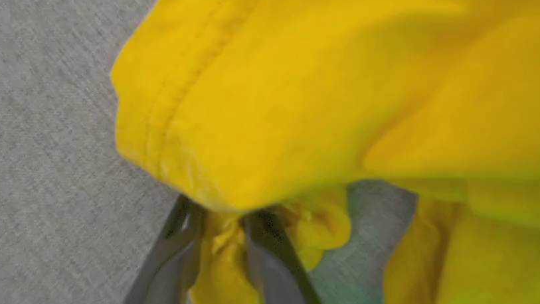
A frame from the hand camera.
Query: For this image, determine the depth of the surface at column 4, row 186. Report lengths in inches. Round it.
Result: 3 inches
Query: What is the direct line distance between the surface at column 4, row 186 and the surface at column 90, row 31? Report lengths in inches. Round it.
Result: 2 inches
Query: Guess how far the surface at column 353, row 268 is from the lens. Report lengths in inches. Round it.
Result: 4 inches
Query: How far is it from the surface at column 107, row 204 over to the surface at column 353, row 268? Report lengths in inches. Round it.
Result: 3 inches
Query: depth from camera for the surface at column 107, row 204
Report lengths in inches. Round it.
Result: 3 inches
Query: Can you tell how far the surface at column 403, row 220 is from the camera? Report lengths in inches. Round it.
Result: 4 inches
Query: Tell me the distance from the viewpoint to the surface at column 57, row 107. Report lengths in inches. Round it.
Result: 4 inches
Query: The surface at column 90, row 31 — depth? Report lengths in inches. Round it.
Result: 4 inches
